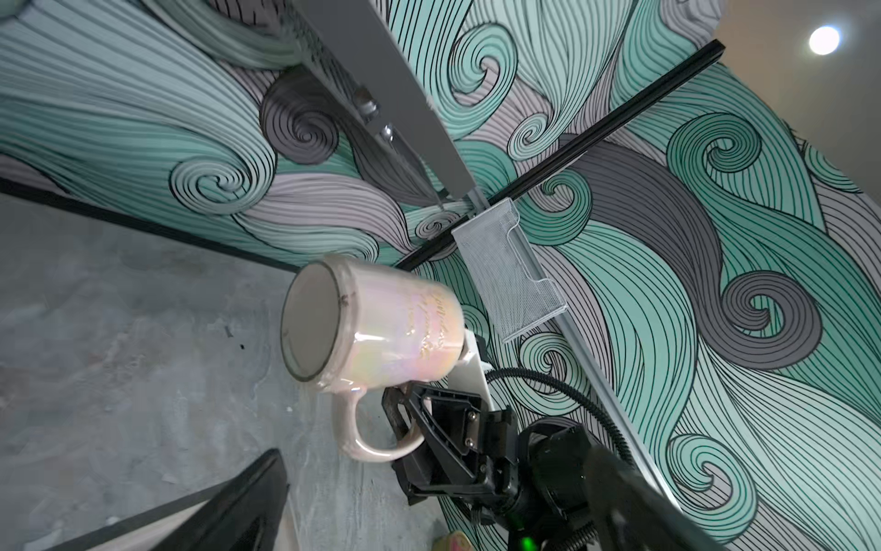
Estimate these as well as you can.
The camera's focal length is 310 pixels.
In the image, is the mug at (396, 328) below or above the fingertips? above
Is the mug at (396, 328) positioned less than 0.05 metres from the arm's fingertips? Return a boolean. false
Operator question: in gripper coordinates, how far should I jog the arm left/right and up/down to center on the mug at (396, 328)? left: 0.022 metres, down: 0.024 metres
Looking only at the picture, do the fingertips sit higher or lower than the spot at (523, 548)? higher
